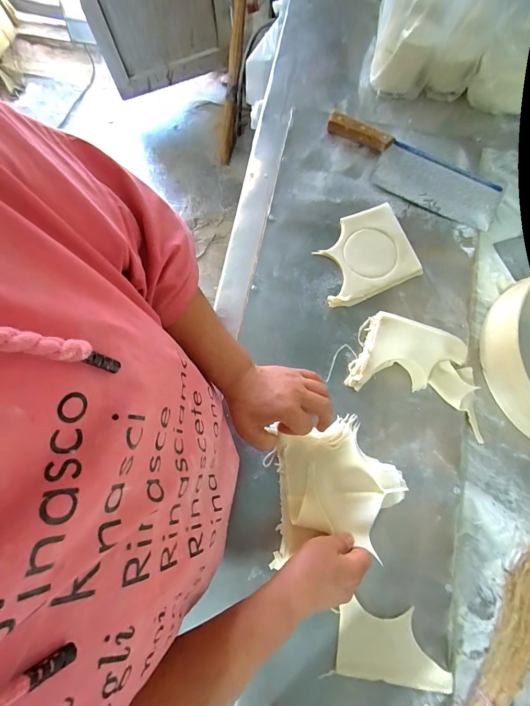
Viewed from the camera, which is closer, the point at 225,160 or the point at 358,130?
the point at 358,130

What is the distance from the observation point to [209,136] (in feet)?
4.539

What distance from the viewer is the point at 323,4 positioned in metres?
0.673

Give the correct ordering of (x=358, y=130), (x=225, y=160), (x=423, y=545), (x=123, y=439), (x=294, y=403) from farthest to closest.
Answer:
(x=225, y=160), (x=358, y=130), (x=423, y=545), (x=294, y=403), (x=123, y=439)

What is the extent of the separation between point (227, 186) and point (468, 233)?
1109 mm

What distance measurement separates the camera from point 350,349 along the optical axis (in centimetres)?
49.6

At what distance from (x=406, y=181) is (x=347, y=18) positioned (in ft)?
1.346

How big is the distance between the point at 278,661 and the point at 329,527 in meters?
0.180

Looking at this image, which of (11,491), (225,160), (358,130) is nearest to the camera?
(11,491)

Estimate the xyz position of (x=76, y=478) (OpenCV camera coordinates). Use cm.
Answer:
(-8.9, 5.9, 15.5)

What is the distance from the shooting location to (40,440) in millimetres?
152

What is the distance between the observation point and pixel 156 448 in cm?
21.9

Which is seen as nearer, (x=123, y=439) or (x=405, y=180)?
(x=123, y=439)

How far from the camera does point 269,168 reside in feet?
1.902

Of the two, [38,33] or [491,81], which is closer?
[491,81]

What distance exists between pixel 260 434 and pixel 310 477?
0.097m

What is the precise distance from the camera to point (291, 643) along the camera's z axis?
41.0 centimetres

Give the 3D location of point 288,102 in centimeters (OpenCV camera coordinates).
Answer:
(4.3, -46.2, 60.6)

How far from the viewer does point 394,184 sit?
553 mm

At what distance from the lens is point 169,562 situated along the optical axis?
8.72 inches

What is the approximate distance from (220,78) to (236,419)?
1630 millimetres

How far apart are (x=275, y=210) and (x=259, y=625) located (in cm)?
54.8

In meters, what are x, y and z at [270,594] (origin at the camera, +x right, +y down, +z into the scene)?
(0.005, 0.234, 0.319)
